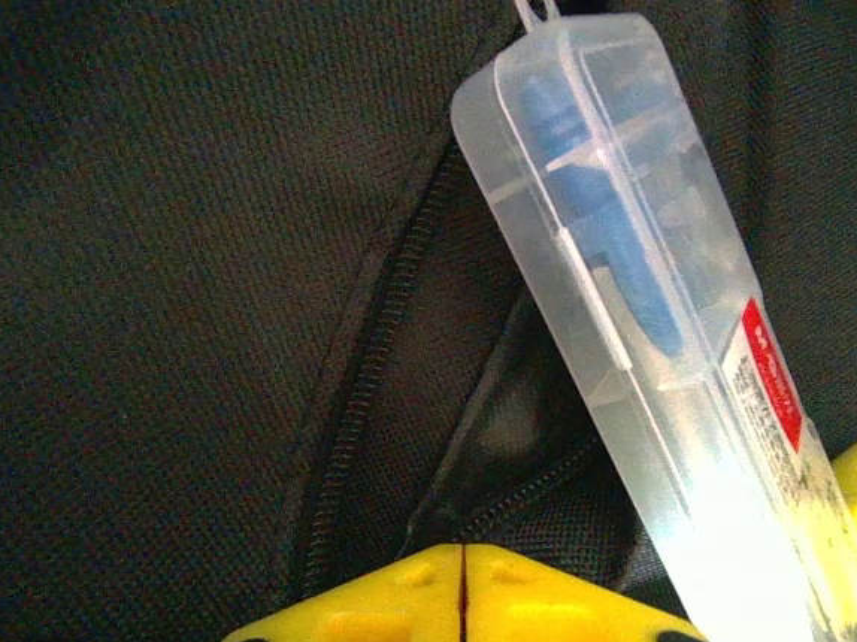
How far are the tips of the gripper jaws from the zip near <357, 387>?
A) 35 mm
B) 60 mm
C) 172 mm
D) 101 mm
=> A
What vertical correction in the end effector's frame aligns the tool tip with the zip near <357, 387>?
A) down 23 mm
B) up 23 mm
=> B
